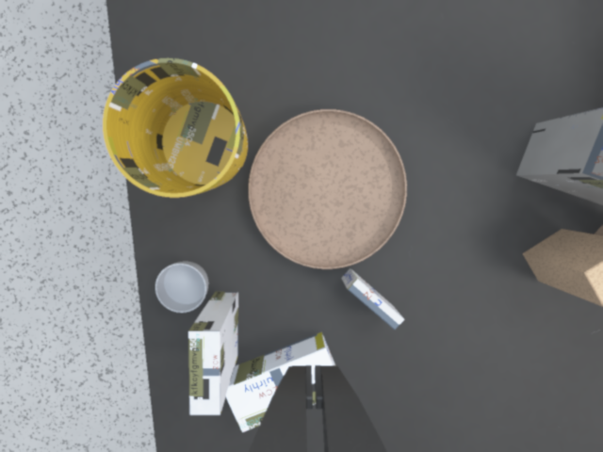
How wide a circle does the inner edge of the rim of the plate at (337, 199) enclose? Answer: 136 millimetres.
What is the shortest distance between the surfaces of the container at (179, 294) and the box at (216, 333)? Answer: 5 millimetres.
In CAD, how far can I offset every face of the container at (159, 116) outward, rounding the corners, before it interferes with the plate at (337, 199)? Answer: 8 millimetres.
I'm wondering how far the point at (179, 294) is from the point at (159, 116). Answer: 157 millimetres.
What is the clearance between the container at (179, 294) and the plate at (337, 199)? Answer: 63 millimetres.
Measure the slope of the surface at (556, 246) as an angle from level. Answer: 90 degrees.
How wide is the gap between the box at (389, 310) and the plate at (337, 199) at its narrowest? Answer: 7 millimetres.
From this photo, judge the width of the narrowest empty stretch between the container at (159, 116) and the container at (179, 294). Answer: 65 millimetres.
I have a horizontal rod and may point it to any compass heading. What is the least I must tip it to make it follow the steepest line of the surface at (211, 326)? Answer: 90 degrees.
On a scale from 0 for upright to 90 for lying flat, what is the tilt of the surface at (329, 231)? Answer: 90 degrees.
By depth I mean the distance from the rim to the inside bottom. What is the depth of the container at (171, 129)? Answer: 88 millimetres.
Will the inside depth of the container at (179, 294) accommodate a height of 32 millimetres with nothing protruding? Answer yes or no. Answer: No.
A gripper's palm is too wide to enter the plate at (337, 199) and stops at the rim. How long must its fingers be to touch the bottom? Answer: 11 millimetres.
